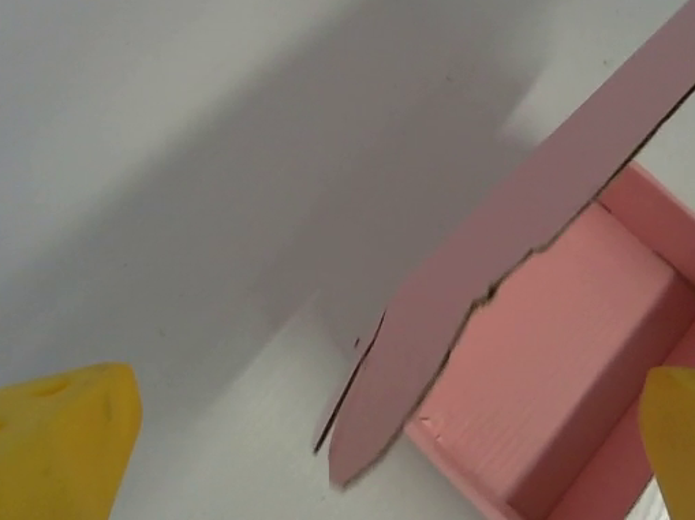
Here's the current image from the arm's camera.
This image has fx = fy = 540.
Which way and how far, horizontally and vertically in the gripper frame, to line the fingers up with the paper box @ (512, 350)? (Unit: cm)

right: 5.6, down: 9.7

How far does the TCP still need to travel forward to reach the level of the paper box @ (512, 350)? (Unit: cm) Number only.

11.6

